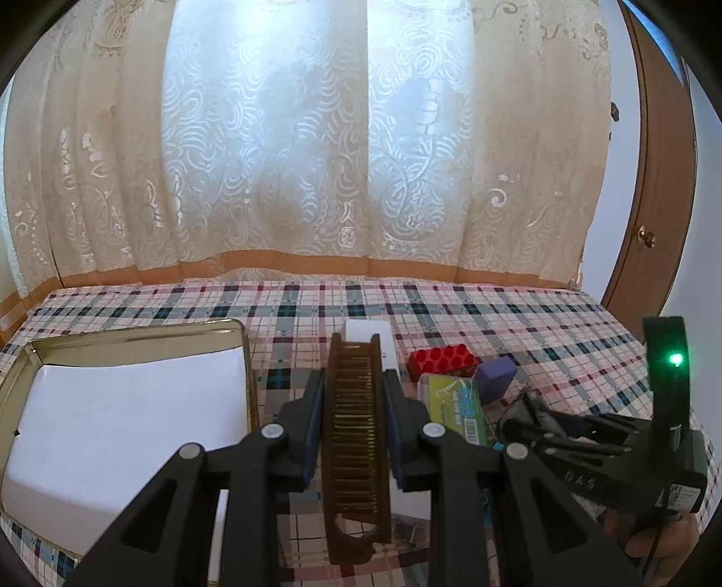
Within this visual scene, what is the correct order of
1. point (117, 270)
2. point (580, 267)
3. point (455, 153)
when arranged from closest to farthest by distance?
point (455, 153)
point (117, 270)
point (580, 267)

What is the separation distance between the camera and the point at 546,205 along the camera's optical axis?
35.4cm

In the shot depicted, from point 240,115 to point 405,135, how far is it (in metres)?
0.219

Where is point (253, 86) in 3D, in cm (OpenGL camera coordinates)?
(-13.1, 29.3, -25.7)

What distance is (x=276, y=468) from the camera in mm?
68

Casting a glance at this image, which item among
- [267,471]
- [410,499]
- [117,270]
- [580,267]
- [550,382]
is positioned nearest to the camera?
[267,471]

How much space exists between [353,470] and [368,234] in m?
0.336

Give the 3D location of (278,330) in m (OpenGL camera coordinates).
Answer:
(-0.082, -0.023, -0.294)

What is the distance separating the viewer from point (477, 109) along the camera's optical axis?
270 mm

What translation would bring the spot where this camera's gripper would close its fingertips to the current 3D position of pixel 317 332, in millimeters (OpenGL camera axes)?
(-38, 10, -169)

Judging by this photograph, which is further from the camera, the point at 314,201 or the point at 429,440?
the point at 314,201

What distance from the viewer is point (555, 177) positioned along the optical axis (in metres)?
0.322

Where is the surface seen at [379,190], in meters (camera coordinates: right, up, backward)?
(0.035, 0.158, -0.344)

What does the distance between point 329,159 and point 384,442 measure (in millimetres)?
312

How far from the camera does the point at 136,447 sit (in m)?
0.142

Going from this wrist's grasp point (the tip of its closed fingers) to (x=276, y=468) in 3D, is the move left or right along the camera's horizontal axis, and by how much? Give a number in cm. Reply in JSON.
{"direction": "left", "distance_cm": 2.2}

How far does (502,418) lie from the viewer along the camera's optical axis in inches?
7.33

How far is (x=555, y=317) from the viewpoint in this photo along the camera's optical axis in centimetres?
37.7

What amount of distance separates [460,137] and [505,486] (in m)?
0.372

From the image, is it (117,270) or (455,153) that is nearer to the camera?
(455,153)

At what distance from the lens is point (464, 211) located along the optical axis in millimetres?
363

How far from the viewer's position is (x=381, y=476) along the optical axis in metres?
0.085

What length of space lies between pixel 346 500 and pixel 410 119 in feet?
1.226

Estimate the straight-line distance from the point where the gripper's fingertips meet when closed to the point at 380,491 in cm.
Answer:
5.8

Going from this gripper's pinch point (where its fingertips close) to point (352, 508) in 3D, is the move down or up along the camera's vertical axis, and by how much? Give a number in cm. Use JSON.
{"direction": "down", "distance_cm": 3.4}

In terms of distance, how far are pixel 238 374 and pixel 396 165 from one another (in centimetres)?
30.5

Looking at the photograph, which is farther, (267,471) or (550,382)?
(550,382)
